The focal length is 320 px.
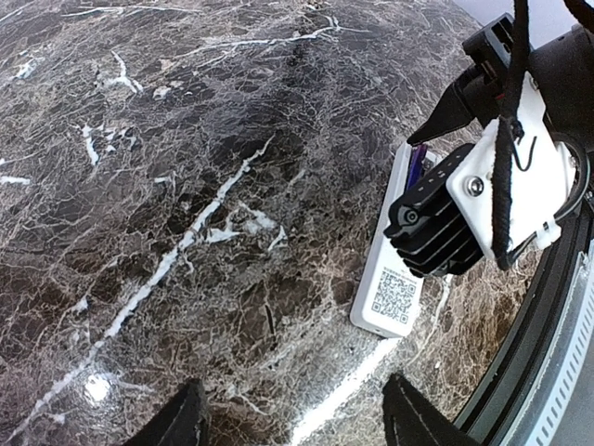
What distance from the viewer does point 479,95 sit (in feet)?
0.398

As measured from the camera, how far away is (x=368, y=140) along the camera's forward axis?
24.9 cm

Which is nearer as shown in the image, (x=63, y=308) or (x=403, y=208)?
(x=403, y=208)

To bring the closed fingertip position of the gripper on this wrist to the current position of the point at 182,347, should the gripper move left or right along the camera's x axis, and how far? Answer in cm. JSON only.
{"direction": "left", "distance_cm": 6.2}

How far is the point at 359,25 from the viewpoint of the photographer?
12.84 inches

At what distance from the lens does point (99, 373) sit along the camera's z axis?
144 mm

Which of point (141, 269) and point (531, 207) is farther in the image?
point (141, 269)

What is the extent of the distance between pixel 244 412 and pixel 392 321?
0.323ft

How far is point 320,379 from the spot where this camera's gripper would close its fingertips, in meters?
0.088

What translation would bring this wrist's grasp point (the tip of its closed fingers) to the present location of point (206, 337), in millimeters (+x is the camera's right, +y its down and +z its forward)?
(-49, 9, 74)

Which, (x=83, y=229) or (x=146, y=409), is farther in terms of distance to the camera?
(x=83, y=229)

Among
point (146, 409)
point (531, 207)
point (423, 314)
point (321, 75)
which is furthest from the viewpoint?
point (321, 75)

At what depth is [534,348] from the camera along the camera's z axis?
0.208 metres

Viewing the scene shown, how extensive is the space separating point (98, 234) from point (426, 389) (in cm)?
23.4

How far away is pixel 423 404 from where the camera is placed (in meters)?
0.068

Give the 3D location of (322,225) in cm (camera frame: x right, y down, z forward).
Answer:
(2.2, 0.1, 21.0)

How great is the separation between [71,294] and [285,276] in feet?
0.434

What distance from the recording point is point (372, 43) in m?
0.315

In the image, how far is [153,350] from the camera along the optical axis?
15.7 centimetres

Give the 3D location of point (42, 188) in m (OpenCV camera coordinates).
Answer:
(-0.172, -0.025, 0.175)

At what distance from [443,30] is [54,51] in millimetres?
512

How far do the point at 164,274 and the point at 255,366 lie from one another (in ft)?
0.244

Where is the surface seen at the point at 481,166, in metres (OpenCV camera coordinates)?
(0.063, -0.019, 0.090)

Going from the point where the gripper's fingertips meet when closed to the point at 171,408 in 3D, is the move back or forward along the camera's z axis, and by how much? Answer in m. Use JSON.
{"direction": "back", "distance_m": 0.022}

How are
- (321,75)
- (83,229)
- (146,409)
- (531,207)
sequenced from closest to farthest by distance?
1. (531,207)
2. (146,409)
3. (83,229)
4. (321,75)

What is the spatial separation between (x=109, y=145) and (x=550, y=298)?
40.9 centimetres

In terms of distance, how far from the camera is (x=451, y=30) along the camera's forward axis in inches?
15.64
